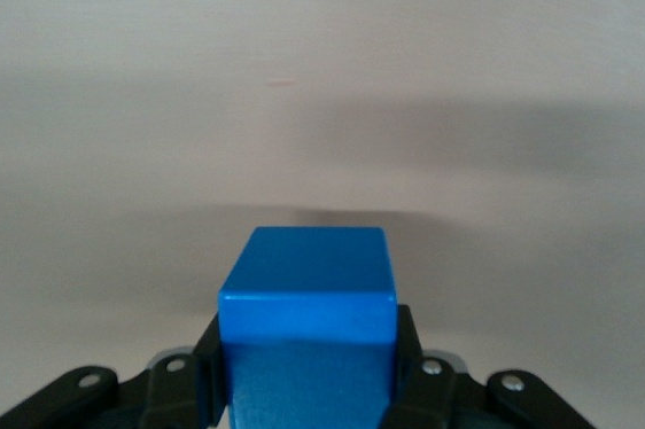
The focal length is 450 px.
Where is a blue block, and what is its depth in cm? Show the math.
Location: (308, 294)
Opposite edges: (220, 333), (395, 333)
Span in the image = 395 − 220 = 175 px
Actual span ≈ 4.9 cm
Distance from the camera = focal length × actual span ÷ span in the image = 450 × 4.9 ÷ 175 = 12.6 cm
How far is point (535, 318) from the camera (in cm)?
21.3
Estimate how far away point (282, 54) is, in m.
0.19
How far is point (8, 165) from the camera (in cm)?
20.0
